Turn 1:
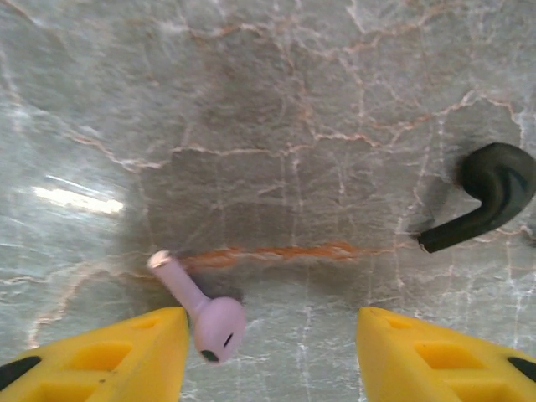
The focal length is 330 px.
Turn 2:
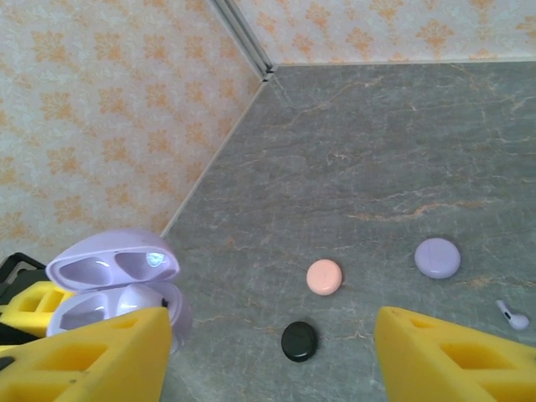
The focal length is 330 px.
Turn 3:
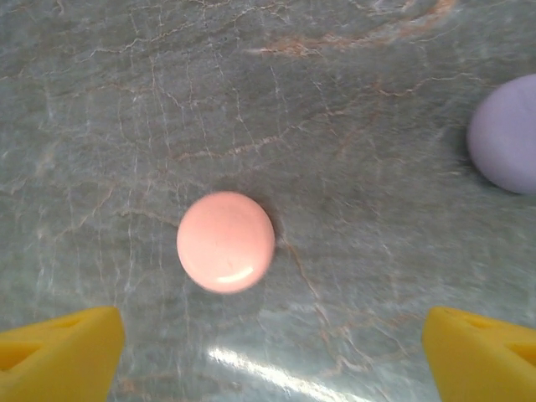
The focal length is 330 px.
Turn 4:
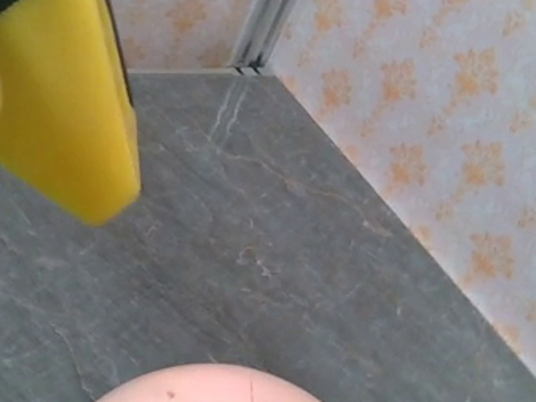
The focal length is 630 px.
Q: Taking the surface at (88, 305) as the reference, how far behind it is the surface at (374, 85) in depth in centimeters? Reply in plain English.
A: Seen from the camera, the surface at (374, 85) lies further off than the surface at (88, 305) by about 30.9 centimetres.
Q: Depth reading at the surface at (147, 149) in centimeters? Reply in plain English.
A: The range from the camera to the surface at (147, 149) is 62.9 centimetres.
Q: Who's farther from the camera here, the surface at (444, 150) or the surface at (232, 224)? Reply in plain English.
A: Out of the surface at (444, 150) and the surface at (232, 224), the one further from the camera is the surface at (444, 150).
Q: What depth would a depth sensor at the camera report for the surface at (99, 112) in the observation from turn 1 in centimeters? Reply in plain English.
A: From the lens, the surface at (99, 112) in the observation from turn 1 is about 7.3 centimetres away.
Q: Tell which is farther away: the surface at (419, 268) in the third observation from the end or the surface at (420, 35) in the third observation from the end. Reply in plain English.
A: Of the surface at (419, 268) in the third observation from the end and the surface at (420, 35) in the third observation from the end, the one sitting further away is the surface at (420, 35) in the third observation from the end.
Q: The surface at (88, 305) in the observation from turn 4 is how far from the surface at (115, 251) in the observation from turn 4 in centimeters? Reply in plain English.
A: Going straight from the surface at (115, 251) in the observation from turn 4 to the surface at (88, 305) in the observation from turn 4 covers 6.4 centimetres.
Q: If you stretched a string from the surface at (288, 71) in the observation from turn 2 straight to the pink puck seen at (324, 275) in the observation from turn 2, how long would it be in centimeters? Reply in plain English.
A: The straight-line distance between the surface at (288, 71) in the observation from turn 2 and the pink puck seen at (324, 275) in the observation from turn 2 is 52.3 centimetres.
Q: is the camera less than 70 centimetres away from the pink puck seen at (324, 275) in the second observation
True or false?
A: true
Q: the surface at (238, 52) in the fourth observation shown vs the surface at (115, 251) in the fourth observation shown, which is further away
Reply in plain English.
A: Seen from the camera, of the surface at (238, 52) in the fourth observation shown and the surface at (115, 251) in the fourth observation shown the further one is the surface at (238, 52) in the fourth observation shown.
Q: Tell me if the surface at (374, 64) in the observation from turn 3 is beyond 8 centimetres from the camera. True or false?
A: true
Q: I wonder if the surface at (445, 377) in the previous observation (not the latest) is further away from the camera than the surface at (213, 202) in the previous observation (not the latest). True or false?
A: false
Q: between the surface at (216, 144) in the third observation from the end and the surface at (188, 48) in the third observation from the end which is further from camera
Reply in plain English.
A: Measured from the camera, the farther of the surface at (216, 144) in the third observation from the end and the surface at (188, 48) in the third observation from the end is the surface at (216, 144) in the third observation from the end.
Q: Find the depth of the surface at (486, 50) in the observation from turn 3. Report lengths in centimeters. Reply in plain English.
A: The distance between the lens and the surface at (486, 50) in the observation from turn 3 is 14.9 centimetres.
